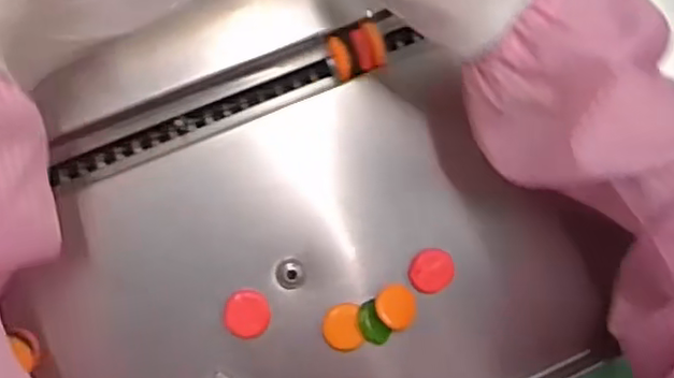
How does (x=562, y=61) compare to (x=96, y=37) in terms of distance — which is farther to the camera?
(x=96, y=37)

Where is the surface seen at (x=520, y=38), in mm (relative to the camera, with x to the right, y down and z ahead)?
(85, -70, 318)

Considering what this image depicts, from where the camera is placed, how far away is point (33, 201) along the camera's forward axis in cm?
34.5

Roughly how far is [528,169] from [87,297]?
0.28 m

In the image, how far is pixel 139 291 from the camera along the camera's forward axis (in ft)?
1.48

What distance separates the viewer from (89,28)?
15.77 inches

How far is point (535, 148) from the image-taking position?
343 mm

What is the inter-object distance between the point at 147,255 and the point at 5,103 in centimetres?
15.1

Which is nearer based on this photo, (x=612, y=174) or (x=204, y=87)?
(x=612, y=174)

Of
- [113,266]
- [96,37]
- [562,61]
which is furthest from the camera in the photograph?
[113,266]

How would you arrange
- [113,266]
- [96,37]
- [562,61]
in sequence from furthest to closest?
[113,266] → [96,37] → [562,61]

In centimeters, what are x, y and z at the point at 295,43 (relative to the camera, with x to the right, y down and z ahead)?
(-2.6, -9.4, 45.6)

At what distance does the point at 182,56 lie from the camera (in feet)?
1.48

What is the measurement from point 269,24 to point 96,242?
174 millimetres

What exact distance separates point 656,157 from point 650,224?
39mm

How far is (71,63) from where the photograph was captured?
17.16 inches

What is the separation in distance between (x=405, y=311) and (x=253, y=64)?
0.19 metres

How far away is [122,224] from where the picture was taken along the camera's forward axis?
1.463 ft

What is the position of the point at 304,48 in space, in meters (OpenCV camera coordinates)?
(-0.021, -0.093, 0.468)

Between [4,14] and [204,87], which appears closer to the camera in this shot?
[4,14]

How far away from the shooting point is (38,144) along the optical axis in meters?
0.35

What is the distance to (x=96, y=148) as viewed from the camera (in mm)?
453

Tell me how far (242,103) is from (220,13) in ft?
0.20
